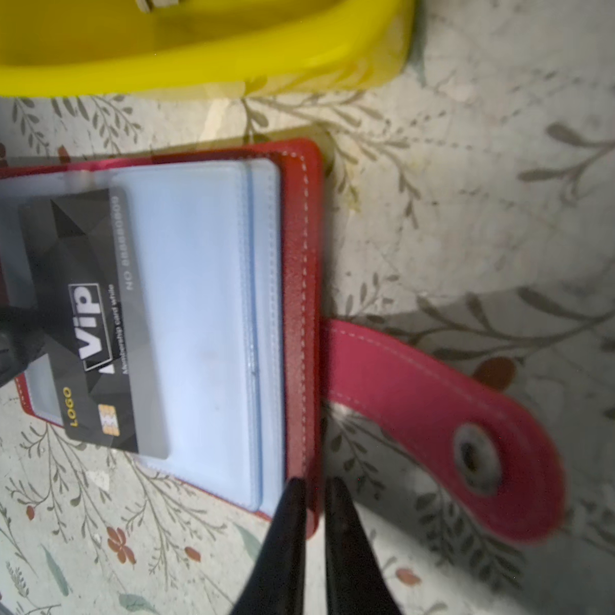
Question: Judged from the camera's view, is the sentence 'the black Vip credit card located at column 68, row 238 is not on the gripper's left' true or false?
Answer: False.

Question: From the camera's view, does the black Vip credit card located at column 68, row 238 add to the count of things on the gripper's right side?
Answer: No.

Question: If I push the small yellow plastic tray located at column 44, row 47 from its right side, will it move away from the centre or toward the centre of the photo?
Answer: Away from the centre.

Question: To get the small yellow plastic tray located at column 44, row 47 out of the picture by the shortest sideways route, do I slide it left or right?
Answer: Left.

